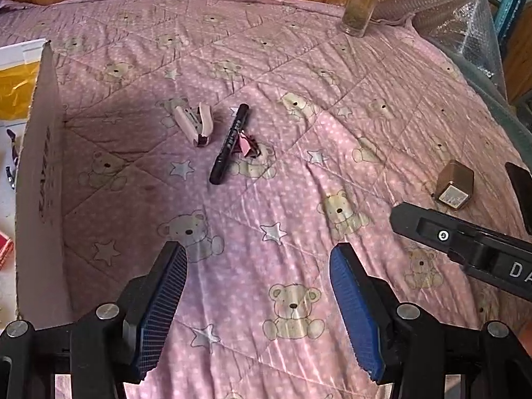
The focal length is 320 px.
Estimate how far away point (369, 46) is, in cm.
68.1
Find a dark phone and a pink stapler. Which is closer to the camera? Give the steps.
Dark phone: at (527, 200), depth: about 46.2 cm
Pink stapler: at (195, 123), depth: about 39.3 cm
Comparison: 39.3 < 46.2
Closer to the camera: pink stapler
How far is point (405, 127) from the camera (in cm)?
50.8
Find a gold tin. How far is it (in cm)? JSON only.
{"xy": [456, 186], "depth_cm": 38.6}
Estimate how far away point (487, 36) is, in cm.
78.6
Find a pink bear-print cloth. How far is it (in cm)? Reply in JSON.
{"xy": [283, 145], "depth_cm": 42.1}
